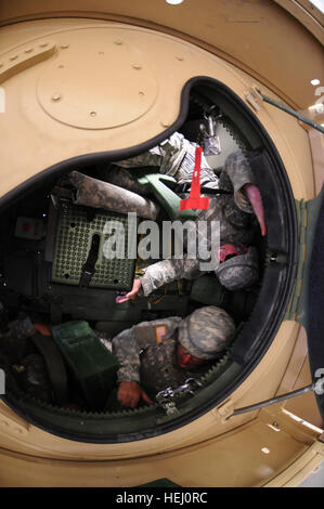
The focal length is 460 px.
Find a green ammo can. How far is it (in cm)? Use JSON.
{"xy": [87, 361], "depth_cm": 175.3}
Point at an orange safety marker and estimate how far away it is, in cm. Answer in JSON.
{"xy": [195, 187], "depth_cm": 162.2}
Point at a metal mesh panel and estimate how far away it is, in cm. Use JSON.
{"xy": [81, 245], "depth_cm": 178.8}
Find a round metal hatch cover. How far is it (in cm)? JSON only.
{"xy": [96, 86], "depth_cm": 127.0}
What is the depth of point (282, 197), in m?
1.46
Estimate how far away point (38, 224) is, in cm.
185.8
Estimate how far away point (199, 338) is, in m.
1.73
